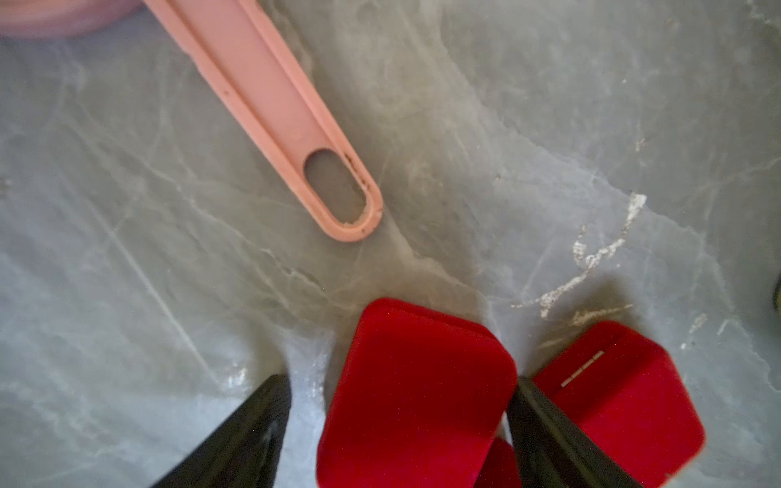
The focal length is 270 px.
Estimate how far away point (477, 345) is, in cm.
8.4
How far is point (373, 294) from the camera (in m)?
0.098
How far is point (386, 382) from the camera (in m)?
0.082
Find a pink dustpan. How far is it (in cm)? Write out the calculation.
Location: (226, 33)
Endpoints: (243, 128), (307, 78)
Apparent size = √((307 − 243)² + (128 − 78)²) = 81 px
Real size ≈ 2.2 cm
Depth = focal length × real size ÷ apparent size = 270 × 2.2 ÷ 81 = 7.3 cm
